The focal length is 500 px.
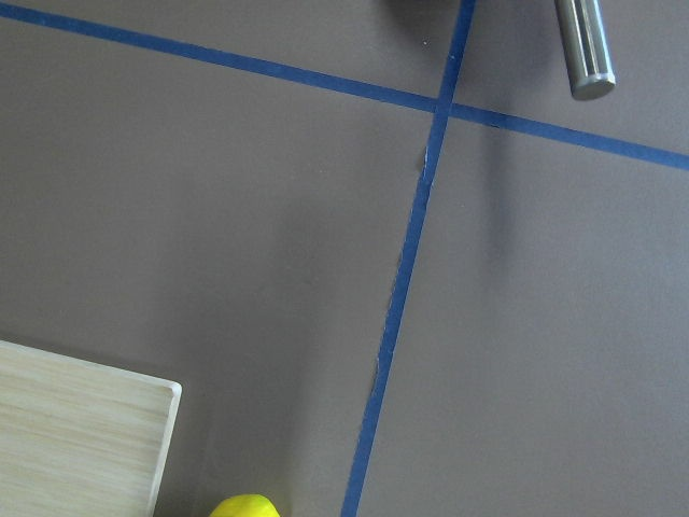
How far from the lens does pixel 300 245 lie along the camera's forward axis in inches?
13.70

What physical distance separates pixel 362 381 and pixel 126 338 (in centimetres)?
16.6

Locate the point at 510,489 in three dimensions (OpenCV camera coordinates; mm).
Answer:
(113, 159, 337)

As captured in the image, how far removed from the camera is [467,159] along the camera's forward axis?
350mm

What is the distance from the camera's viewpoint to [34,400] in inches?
13.19

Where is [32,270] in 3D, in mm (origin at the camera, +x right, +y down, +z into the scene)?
(-220, 10, 349)

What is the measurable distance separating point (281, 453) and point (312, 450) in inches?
0.85

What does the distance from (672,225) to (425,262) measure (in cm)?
17.4

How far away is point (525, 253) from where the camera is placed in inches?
13.62

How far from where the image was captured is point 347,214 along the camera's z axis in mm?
349

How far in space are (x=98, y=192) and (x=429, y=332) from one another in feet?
0.829

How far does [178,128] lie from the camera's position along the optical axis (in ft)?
1.159

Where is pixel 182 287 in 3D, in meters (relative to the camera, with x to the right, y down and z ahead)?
(-0.113, 0.021, 0.347)

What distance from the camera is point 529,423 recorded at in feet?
1.115

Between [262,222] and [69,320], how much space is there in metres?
0.151

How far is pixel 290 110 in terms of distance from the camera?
353 millimetres

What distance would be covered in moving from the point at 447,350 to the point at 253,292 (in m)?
0.140

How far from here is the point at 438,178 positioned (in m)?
0.349
